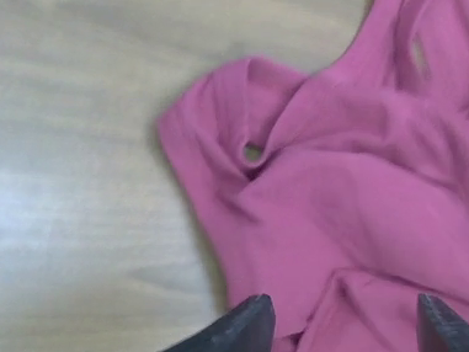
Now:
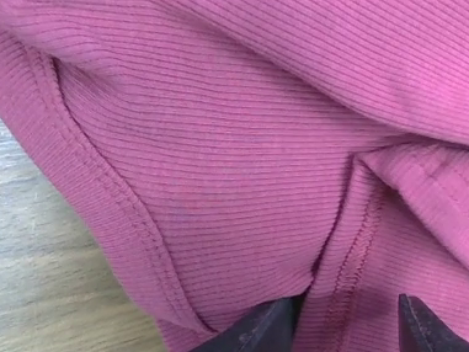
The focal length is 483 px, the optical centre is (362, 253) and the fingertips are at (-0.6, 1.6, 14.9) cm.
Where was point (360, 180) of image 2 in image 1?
[335, 281]
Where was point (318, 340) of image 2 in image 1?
out of view
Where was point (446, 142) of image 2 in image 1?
[377, 271]
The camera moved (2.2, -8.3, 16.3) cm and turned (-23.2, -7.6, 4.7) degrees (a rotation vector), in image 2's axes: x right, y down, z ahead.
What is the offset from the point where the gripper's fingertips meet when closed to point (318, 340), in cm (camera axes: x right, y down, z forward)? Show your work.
Same point in image 1: out of view, so can't triangulate
Estimated depth ~ 15.4 cm
Right of the camera = (x - centre x) * depth / focal length = (318 - 362) * 15.4 / 483 = -1.4 cm
Down from the camera = (y - centre y) * depth / focal length = (340 - 253) * 15.4 / 483 = 2.8 cm
Offset = (right, down, depth) - fingertips = (-1.4, 2.8, 15.4) - (-0.6, 1.6, 14.9) = (-0.8, 1.2, 0.5) cm
Would the fingertips close on that exact spot? maybe
